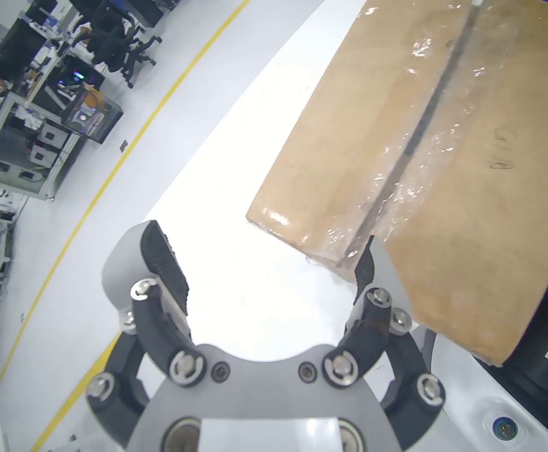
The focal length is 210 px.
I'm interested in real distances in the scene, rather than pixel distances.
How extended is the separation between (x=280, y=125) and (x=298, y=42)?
0.235 m

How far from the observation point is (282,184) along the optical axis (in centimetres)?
22.1

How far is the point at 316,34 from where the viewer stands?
0.458m

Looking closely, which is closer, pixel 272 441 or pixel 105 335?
pixel 272 441

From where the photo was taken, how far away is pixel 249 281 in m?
0.398

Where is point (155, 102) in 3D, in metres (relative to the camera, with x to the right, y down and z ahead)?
(-1.113, -1.263, 1.980)

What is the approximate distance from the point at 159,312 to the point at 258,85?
1.901ft

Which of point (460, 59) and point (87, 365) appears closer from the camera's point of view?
point (460, 59)

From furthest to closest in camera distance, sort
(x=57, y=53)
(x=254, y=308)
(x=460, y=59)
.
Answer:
(x=57, y=53) → (x=254, y=308) → (x=460, y=59)

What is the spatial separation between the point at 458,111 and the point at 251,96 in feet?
1.519

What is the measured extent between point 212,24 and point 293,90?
2287mm

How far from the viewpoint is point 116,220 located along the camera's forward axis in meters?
1.803

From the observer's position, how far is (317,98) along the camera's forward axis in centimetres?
22.7

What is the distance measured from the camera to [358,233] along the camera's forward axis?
0.173 metres

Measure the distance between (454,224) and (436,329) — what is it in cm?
7.9

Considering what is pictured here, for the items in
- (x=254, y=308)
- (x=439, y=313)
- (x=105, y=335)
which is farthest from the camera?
(x=105, y=335)

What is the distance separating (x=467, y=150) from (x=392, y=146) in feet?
0.182

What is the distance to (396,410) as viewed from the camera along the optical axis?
0.203 feet

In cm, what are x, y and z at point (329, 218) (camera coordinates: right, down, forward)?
(5.7, -1.0, 18.8)

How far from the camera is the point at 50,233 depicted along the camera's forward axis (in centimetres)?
246.1

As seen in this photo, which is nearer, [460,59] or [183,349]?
[183,349]

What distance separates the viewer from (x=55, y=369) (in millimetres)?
1758

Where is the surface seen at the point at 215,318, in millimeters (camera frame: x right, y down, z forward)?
(-103, 183, 413)
